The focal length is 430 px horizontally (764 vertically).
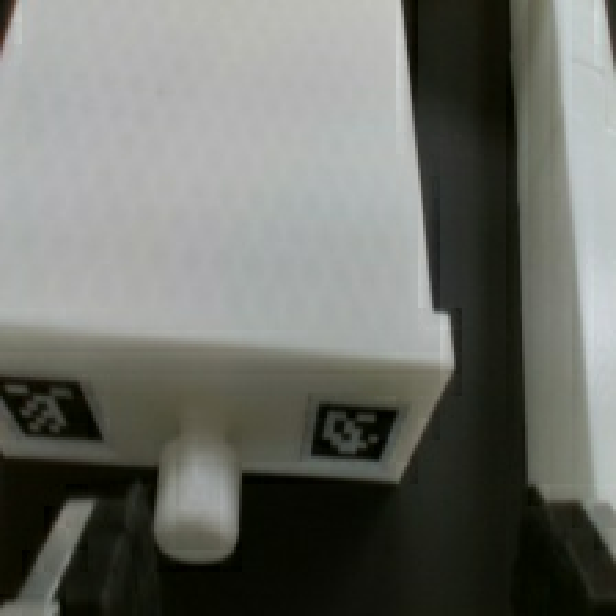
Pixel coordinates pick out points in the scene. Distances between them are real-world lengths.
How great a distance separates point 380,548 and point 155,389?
6.5 cm

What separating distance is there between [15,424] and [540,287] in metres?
0.15

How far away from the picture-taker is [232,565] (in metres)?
0.12

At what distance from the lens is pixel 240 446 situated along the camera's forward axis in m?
0.11

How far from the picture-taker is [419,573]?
0.396 feet

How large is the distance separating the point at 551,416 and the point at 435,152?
70 mm

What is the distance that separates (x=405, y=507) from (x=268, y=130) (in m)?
0.07

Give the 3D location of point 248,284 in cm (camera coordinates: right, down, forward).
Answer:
(-1.4, -0.2, 9.4)

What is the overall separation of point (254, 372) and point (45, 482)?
0.07 m

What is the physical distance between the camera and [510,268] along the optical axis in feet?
0.51

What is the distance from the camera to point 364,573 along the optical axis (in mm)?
119

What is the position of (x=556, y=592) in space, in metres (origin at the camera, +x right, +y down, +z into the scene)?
(0.040, 0.027, 0.072)

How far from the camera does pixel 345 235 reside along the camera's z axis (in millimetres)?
100

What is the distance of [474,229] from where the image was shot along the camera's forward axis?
0.16m

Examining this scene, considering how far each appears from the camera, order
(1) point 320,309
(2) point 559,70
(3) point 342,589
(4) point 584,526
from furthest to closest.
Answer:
(2) point 559,70 > (3) point 342,589 > (1) point 320,309 > (4) point 584,526

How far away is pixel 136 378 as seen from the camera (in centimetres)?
9.5

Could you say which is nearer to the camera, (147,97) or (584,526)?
(584,526)

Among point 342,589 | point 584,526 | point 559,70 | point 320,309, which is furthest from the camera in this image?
point 559,70

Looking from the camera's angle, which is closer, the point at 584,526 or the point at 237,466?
the point at 584,526

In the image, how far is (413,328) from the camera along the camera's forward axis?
96 mm

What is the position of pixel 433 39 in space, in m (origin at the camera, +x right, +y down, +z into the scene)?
(0.052, -0.064, 0.189)
